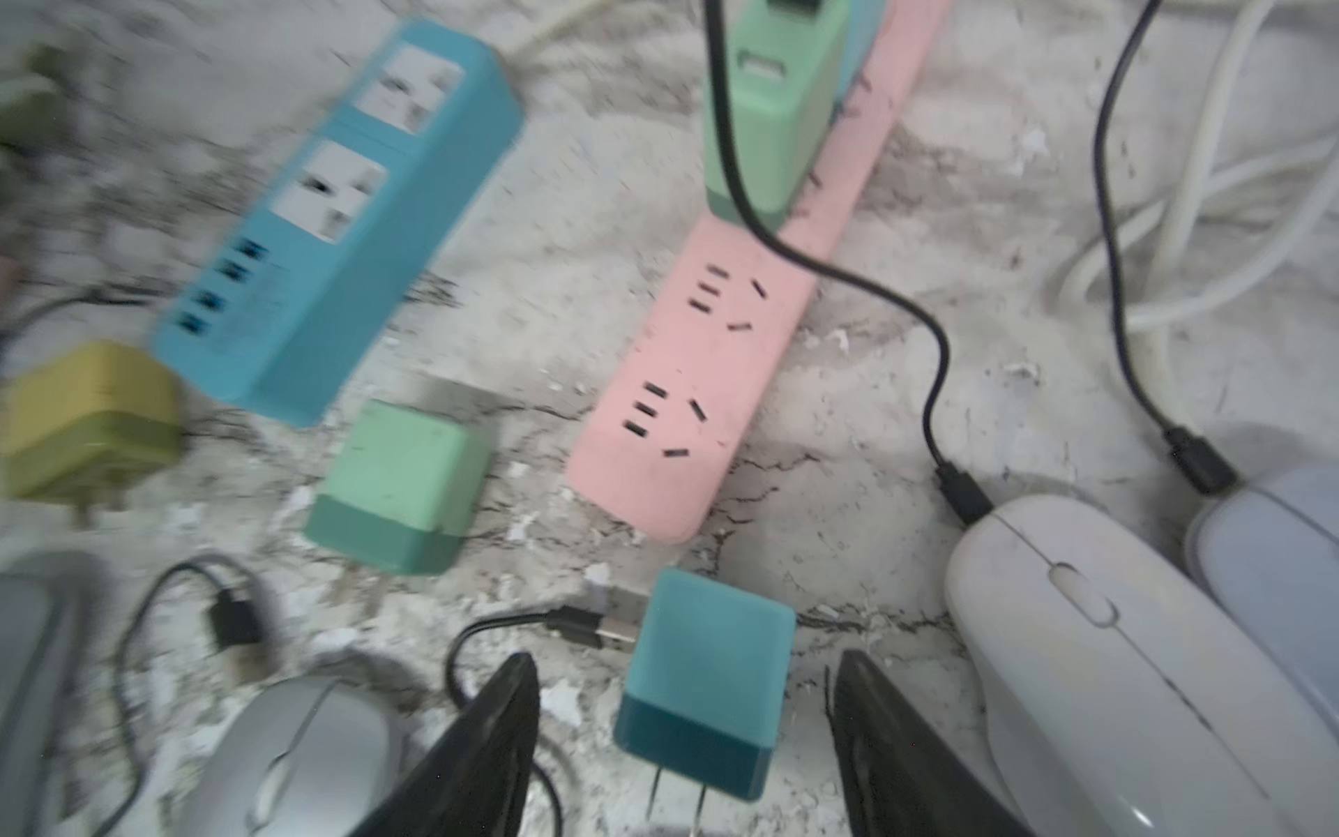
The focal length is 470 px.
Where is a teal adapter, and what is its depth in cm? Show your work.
Location: (702, 674)
Edges: (630, 661), (782, 705)
Span in the image = √((782 − 630)² + (705 − 661)²) = 158 px
Actual span ≈ 4.0 cm
Depth = focal length × actual span ÷ span in the image = 470 × 4.0 ÷ 158 = 11.9 cm
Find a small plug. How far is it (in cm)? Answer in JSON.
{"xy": [964, 496], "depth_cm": 14.6}
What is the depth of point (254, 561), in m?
0.169
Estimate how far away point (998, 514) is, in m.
0.139
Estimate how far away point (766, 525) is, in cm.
15.5
